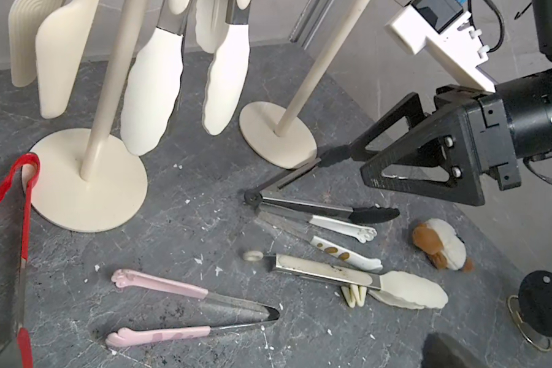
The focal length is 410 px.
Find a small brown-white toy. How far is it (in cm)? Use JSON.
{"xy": [435, 235], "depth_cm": 60.1}
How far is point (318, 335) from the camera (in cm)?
45.9
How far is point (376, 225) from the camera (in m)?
0.61
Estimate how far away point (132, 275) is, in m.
0.40
